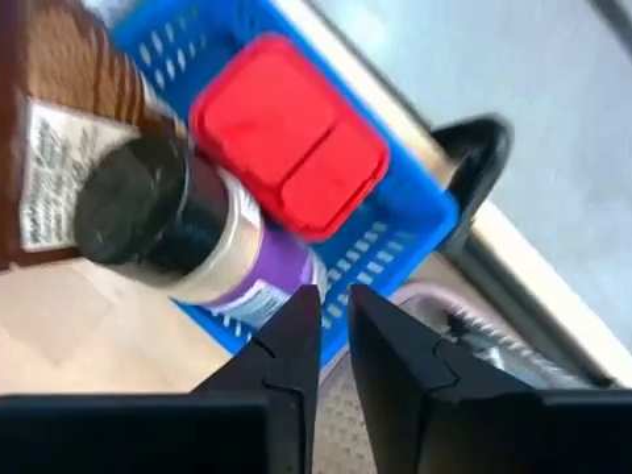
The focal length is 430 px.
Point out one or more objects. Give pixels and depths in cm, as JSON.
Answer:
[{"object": "red box", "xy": [287, 138], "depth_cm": 14.7}, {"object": "dark lid", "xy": [167, 216], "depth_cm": 11.4}, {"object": "brown packet", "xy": [49, 125], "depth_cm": 10.5}]

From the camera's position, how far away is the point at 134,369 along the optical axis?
0.22 m

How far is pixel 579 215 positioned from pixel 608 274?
0.701ft

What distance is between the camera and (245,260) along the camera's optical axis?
140 mm

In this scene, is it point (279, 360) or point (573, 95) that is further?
point (573, 95)

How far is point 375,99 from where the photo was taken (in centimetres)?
23.4

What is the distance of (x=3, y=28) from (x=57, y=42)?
12mm

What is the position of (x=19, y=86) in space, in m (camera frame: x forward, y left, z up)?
(0.098, 0.071, 0.036)

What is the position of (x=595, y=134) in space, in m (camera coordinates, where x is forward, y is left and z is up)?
(1.284, -0.831, 0.303)

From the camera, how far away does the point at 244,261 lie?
14.0 centimetres

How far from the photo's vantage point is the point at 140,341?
0.718ft

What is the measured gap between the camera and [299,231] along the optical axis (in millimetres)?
151

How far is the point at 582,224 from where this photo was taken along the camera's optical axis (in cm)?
129.4

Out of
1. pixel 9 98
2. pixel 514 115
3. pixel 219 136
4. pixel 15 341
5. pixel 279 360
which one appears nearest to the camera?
pixel 279 360

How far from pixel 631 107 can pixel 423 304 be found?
1.45 meters

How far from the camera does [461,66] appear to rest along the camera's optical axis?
116.9cm

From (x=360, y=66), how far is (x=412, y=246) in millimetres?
106

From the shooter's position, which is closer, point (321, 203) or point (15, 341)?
point (321, 203)
